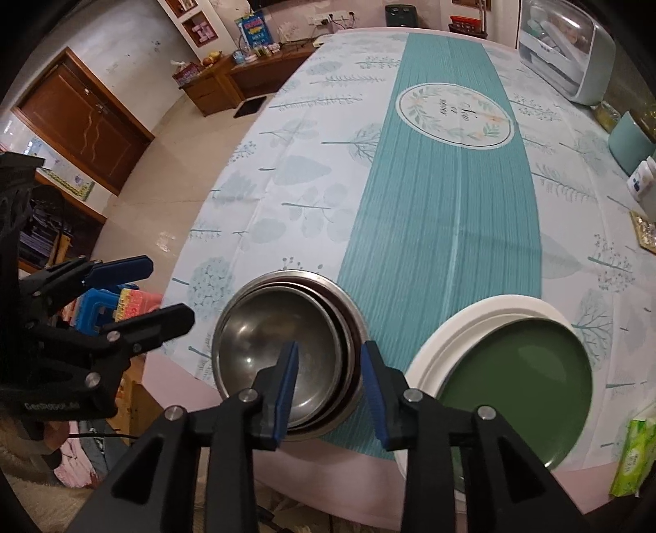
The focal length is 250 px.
Q1. Can you estimate how far pixel [407, 257] is from pixel [180, 124]? [mm] Reply in plain English.
A1. ~3163 millimeters

Q2. I want the one farther from the camera, pixel [407, 257] or pixel [180, 124]. Reply in plain English.
A2. That would be pixel [180, 124].

Q3. Distance between pixel [238, 96] and pixel [243, 263] please
[mm] Reply in plain English.
A3. I get 2364 millimeters.

Q4. When you look at this photo, can you tell me which of the two, pixel [281, 76] or pixel [243, 263], is positioned farther away from the camera that took it? Reply in plain English.
A4. The farther one is pixel [281, 76].

Q5. Given pixel [229, 218] and pixel [238, 96], return the one farther from the camera. Reply in plain English.
A5. Pixel [238, 96].

Q6. how far away is pixel [486, 344] from the camera in this shot
[mm] Reply in plain English.
A6. About 180 millimeters from the camera.

